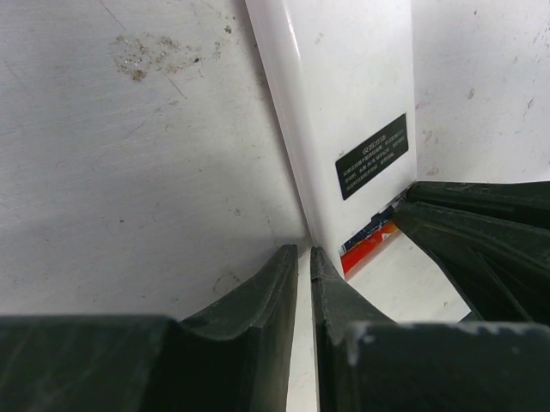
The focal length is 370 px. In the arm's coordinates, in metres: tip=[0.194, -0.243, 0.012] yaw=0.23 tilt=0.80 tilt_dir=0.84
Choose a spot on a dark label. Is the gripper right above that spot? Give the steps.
Dark label: pixel (385, 146)
Spot straight below the gripper: (296, 247)
Offset right in the picture ≈ 0.027 m
Offset up in the picture ≈ 0.042 m
Picture right, in the arm's axes = (cos(yaw), sin(yaw)) = (cos(0.23), sin(0.23)) = (0.974, 0.228)
Picture up, in the arm's axes = (-sin(yaw), cos(yaw)) = (-0.228, 0.974)
Move = offset right × picture right + offset up × picture up = 0.027 × (0.974, 0.228) + 0.042 × (-0.228, 0.974) = (0.017, 0.047) m
Target = tip + move = (0.194, -0.243) + (0.017, 0.047) = (0.211, -0.196) m
Length of the move = √(0.017² + 0.047²) = 0.050 m
Lined up (within 0.02 m)? 0.050 ≥ 0.02, so no
